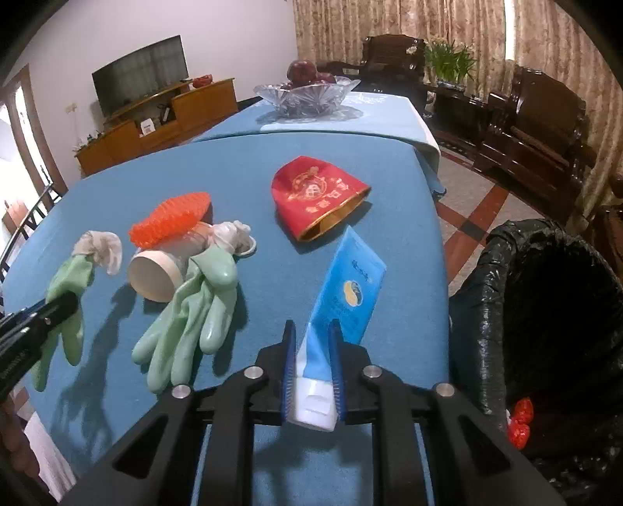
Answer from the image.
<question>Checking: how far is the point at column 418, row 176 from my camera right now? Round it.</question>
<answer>Around 29cm.</answer>
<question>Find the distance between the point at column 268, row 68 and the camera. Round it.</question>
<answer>It's 260cm away.</answer>
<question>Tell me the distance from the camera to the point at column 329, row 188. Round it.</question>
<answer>Its depth is about 22cm.</answer>
